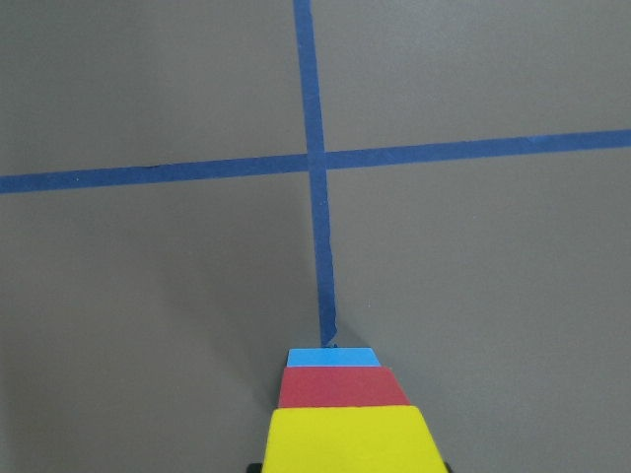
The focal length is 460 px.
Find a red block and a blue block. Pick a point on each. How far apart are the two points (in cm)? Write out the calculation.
Red block: at (331, 386), depth ≈ 18.8 cm
Blue block: at (301, 357), depth ≈ 24.8 cm
Difference in the image plane ≈ 1.5 cm
Depth difference = 24.8 − 18.8 = 6.0 cm
Straight-line distance = √(difference in the image plane² + depth difference²) = √(1.5² + 6.0²) = 6.2 cm
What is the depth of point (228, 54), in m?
0.26
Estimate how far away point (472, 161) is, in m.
0.26
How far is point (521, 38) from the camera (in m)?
0.26
